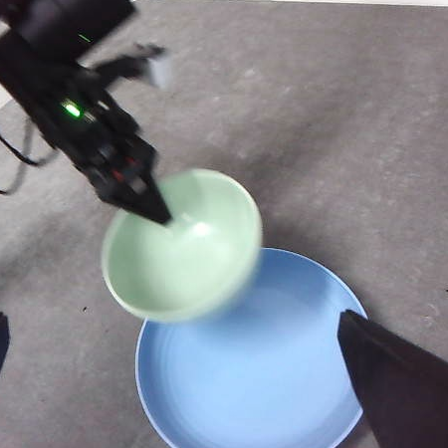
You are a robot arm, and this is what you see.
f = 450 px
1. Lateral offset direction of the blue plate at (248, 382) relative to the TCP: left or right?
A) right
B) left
A
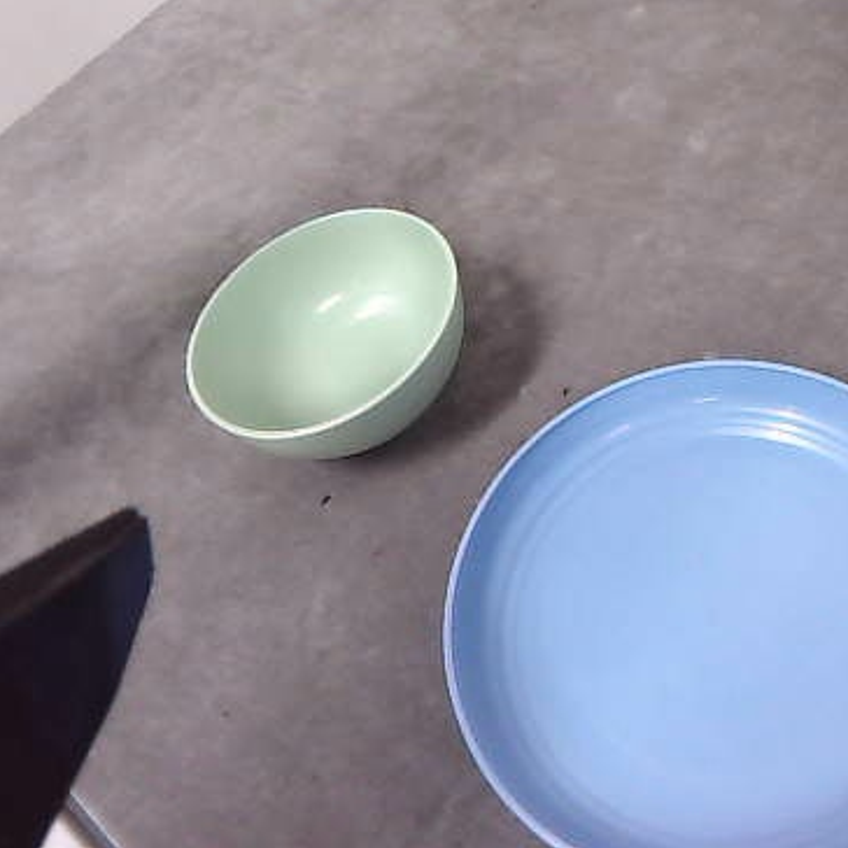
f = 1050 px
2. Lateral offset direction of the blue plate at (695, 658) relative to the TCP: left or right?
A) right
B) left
A
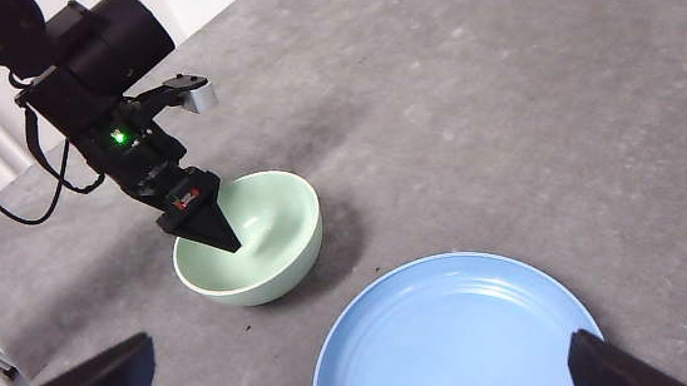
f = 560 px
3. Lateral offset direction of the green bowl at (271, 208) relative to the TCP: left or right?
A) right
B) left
B
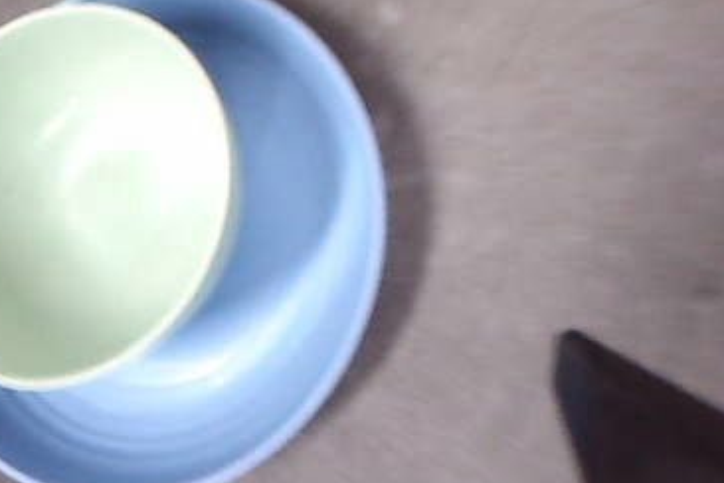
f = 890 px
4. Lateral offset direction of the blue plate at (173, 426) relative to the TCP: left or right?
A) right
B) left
B
